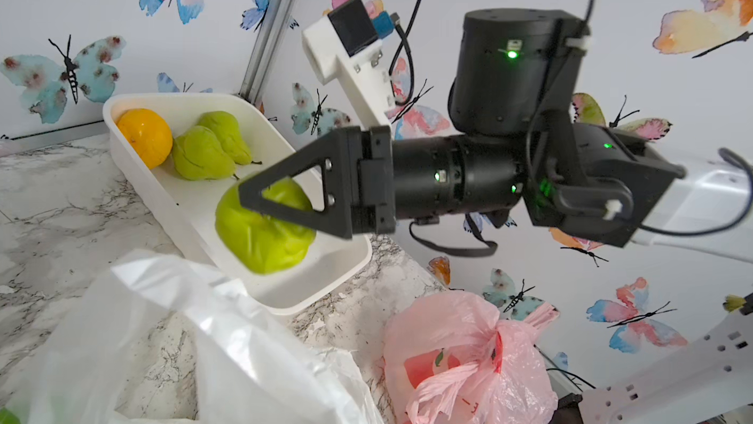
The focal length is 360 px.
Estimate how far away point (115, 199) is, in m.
0.452
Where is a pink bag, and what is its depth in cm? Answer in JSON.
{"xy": [473, 398], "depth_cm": 40.5}
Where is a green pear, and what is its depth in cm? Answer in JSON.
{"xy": [203, 160], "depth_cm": 50.6}
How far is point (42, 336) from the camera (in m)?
0.331
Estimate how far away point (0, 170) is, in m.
0.399
